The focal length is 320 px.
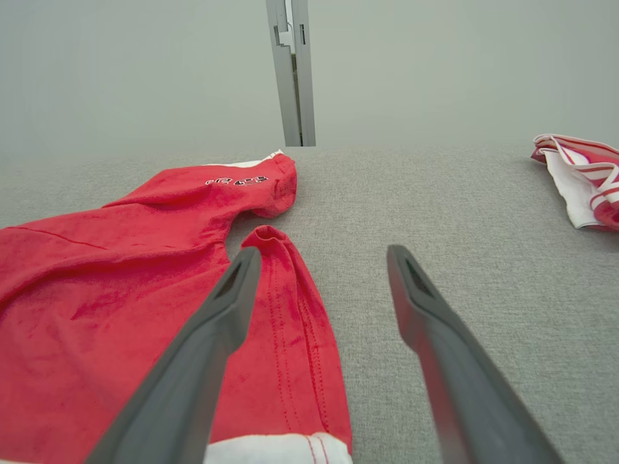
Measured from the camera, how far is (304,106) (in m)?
0.728

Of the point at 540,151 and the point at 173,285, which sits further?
the point at 540,151

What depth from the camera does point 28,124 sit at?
86.2 cm

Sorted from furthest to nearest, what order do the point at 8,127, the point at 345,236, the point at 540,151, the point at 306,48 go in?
the point at 8,127, the point at 306,48, the point at 540,151, the point at 345,236

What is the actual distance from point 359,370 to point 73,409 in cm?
15.7

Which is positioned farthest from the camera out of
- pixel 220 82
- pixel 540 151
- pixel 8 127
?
pixel 8 127

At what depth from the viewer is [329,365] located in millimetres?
182

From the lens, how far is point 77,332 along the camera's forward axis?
0.188 m

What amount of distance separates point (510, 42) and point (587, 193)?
1.580ft

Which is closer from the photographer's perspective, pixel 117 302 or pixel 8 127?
pixel 117 302

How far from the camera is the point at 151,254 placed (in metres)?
0.221

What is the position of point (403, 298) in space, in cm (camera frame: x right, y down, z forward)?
(2.6, 1.9, 9.0)

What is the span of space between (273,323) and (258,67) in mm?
652

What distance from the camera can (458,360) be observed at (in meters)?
0.070

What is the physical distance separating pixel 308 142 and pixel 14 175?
0.557 m

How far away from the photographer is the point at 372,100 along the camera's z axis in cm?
69.6

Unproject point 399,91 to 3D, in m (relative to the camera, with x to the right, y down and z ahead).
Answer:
(0.193, -0.301, 0.678)

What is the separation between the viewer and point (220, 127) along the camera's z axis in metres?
0.781

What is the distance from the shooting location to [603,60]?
23.16 inches

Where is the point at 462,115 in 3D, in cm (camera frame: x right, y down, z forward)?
(33.3, -25.5, 68.7)

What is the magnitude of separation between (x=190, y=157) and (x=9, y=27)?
2.336ft

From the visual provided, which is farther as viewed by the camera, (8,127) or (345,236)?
(8,127)

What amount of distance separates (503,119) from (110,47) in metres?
0.890
